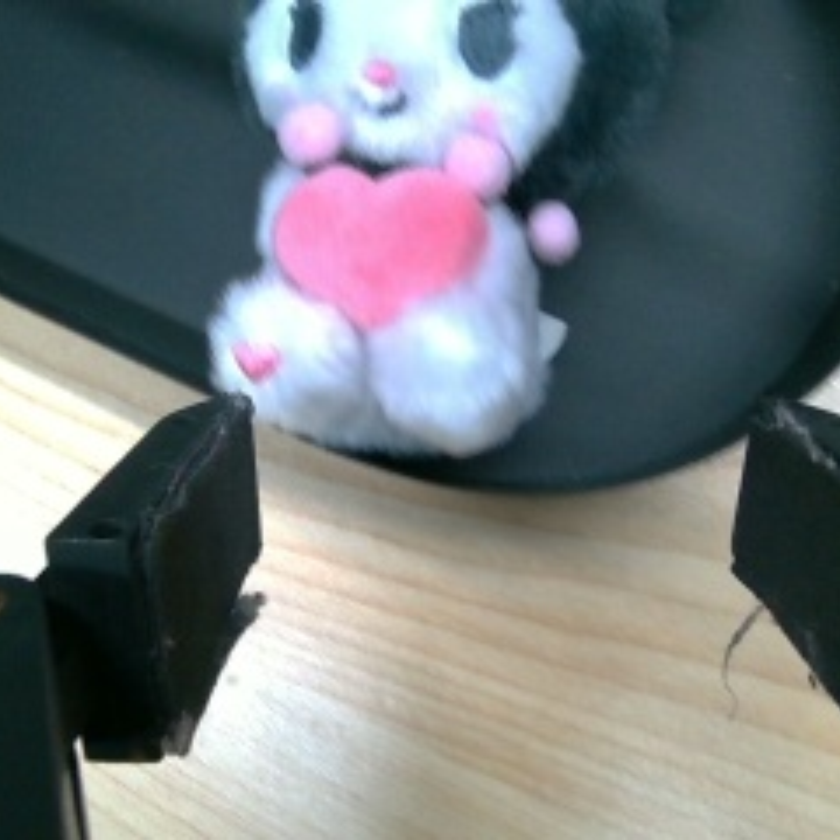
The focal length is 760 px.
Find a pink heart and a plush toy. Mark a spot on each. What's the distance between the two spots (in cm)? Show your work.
Pink heart: pixel (379, 239), depth ≈ 11.8 cm
Plush toy: pixel (449, 110), depth ≈ 12.1 cm
Offset across the image ≈ 2.4 cm
Depth offset = 12.1 − 11.8 = 0.3 cm
Total distance = √(offset across the image² + depth offset²) = √(2.4² + 0.3²) = 2.4 cm
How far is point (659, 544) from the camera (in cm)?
15.4
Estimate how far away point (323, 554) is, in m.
0.16
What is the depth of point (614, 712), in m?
0.15
